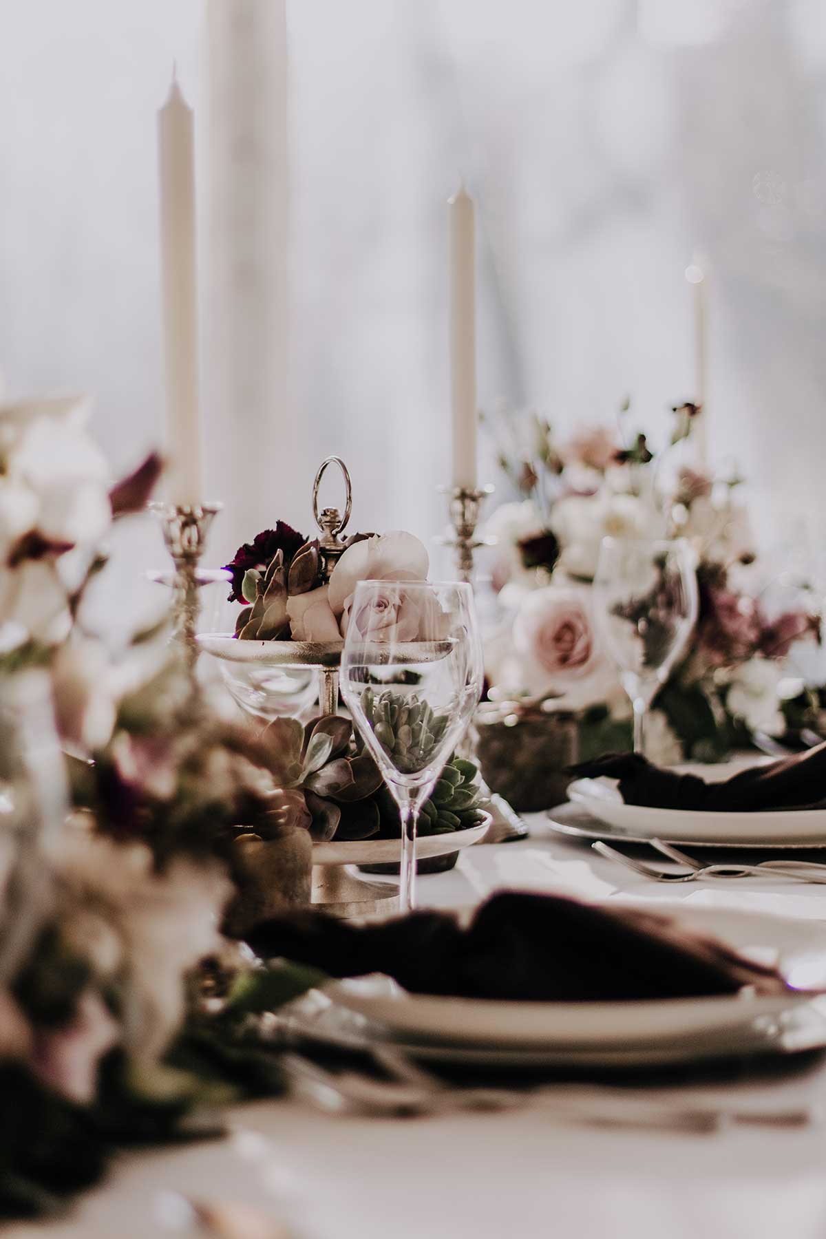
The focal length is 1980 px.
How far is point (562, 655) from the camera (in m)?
1.687
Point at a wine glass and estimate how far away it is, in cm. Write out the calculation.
Location: (410, 687)
Edge pixels: (407, 911), (413, 581)
Apparent span = sqrt((413 - 407)^2 + (911 - 581)^2) = 330 px
Actual span: about 17.0 cm
Distance = focal length * actual span / apparent span = 1980 * 17.0 / 330 = 102.0 cm
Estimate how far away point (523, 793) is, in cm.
155.6
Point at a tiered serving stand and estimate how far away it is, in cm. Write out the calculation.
Location: (327, 664)
Edge pixels: (320, 467), (376, 910)
Apparent span = sqrt((376 - 320)^2 + (910 - 467)^2) = 447 px
Actual span: about 26.5 cm
Distance = focal length * actual span / apparent span = 1980 * 26.5 / 447 = 117.4 cm
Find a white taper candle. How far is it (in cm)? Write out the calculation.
Location: (179, 297)
Edge pixels: (172, 78), (184, 502)
Apparent span = sqrt((184 - 172)^2 + (502 - 78)^2) = 424 px
Actual span: about 27.1 cm
Distance = focal length * actual span / apparent span = 1980 * 27.1 / 424 = 126.6 cm
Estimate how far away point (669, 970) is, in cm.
85.7
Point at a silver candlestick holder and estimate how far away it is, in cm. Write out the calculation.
Location: (466, 571)
Edge pixels: (461, 487), (503, 842)
Apparent span = sqrt((503 - 461)^2 + (842 - 487)^2) = 357 px
Actual span: about 27.1 cm
Distance = focal length * actual span / apparent span = 1980 * 27.1 / 357 = 150.3 cm
